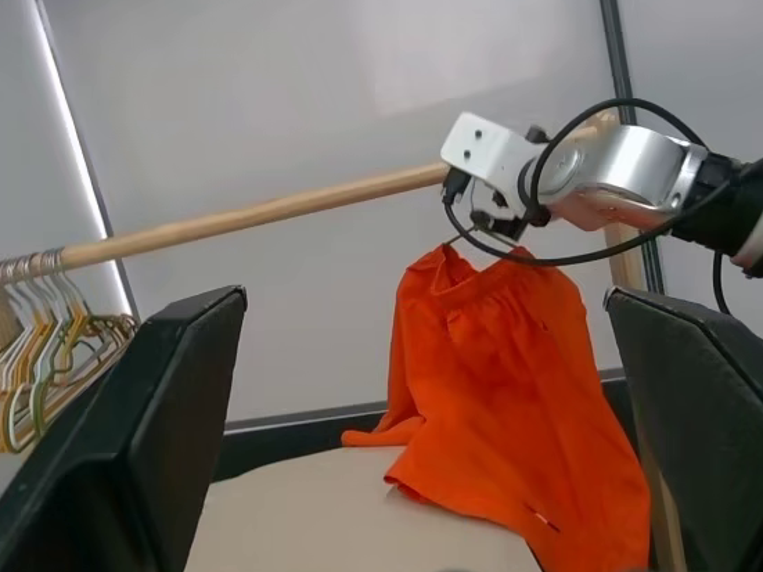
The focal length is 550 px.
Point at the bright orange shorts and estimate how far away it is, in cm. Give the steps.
Position in the image: (507, 409)
Endpoints: (468, 516), (586, 313)
Apparent span = sqrt((586 - 468)^2 + (516 - 313)^2) = 235 px
True span ≈ 23.4 cm
Distance from the camera = focal length * true span / apparent span = 550 * 23.4 / 235 = 54.8 cm
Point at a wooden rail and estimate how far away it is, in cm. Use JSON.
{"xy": [277, 208], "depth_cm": 65.0}
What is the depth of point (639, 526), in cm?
43.9
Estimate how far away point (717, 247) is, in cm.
34.7
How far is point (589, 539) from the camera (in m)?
0.455
